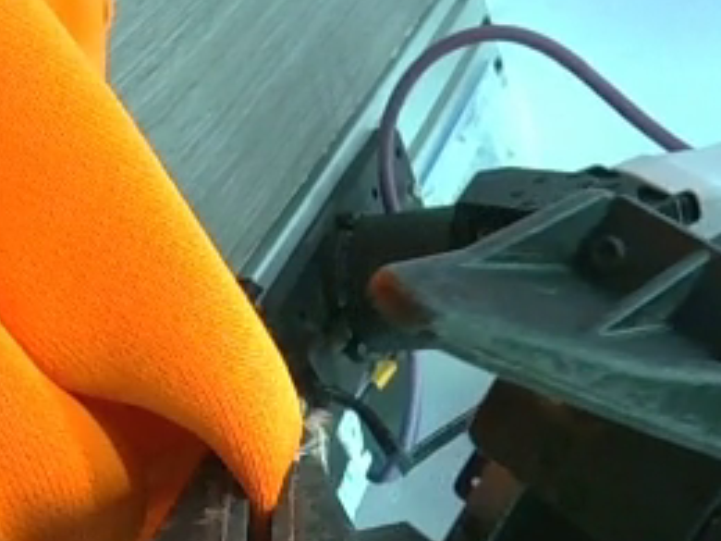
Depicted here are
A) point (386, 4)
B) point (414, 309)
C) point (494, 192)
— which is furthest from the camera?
point (386, 4)

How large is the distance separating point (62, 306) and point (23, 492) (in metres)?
0.020

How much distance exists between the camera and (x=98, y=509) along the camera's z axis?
11.8 cm

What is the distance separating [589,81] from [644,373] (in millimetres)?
593

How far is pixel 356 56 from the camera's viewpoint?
55.3 centimetres

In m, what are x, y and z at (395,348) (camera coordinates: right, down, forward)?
(0.015, 0.036, 0.497)

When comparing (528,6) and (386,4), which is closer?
(386,4)

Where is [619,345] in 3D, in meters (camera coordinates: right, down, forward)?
(0.040, 0.012, 0.170)

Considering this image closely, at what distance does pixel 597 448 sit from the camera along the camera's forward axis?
219 millimetres

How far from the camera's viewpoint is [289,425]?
0.406ft

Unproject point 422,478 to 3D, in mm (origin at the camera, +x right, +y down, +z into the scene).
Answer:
(32, 109, 566)

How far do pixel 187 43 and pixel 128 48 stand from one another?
38mm

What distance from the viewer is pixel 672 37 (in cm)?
71.4

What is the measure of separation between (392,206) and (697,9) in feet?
0.921

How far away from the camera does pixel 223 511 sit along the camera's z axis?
0.113 metres

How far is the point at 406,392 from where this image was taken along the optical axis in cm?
55.3

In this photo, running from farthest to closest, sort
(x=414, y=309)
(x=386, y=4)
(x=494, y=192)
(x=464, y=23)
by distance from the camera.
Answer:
(x=464, y=23)
(x=386, y=4)
(x=494, y=192)
(x=414, y=309)

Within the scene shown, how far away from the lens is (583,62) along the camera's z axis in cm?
73.6

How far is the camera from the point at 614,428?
21.9 centimetres

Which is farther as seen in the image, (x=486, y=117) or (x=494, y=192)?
(x=486, y=117)

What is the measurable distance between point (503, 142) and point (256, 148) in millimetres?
325

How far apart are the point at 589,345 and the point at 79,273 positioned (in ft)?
0.267
